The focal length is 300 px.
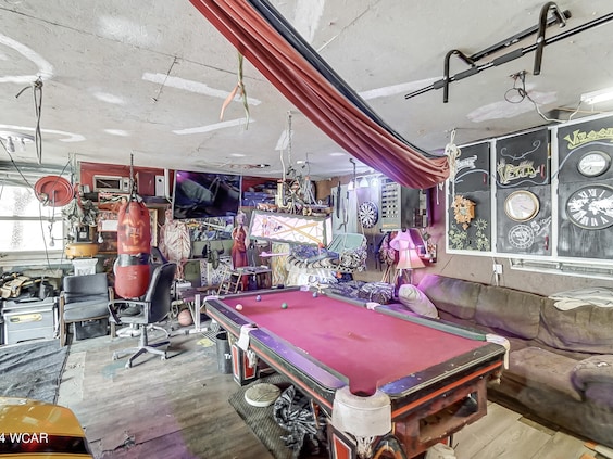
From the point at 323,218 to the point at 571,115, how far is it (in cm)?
251

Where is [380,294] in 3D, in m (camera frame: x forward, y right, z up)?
(4.33, 1.09, -0.95)

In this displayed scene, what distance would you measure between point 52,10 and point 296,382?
7.07ft

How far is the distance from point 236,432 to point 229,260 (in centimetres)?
395

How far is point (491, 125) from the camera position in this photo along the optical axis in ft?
10.00

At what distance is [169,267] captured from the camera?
3.95 m

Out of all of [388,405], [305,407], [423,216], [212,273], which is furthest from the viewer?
[212,273]

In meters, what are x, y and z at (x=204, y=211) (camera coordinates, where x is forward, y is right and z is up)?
(5.79, -1.94, 0.36)

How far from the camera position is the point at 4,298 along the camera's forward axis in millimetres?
4318

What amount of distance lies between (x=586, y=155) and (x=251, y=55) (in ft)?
11.2

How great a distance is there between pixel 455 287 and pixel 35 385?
492 centimetres

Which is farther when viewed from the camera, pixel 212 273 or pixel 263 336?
pixel 212 273

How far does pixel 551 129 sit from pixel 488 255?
1.52 m

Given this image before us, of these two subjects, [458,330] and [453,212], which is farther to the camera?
[453,212]

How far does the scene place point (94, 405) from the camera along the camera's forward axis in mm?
2842

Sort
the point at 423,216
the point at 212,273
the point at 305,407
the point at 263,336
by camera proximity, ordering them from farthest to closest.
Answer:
1. the point at 212,273
2. the point at 423,216
3. the point at 305,407
4. the point at 263,336

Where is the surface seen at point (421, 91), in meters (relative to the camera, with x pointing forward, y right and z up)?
(2.16, 0.84, 1.01)

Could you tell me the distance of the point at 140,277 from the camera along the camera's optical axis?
319cm

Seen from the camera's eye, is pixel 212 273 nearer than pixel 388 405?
No

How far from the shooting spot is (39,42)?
5.26 ft

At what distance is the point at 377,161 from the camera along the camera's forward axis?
193 cm

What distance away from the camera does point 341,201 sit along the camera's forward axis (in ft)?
20.2

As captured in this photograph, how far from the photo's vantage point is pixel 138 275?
317cm
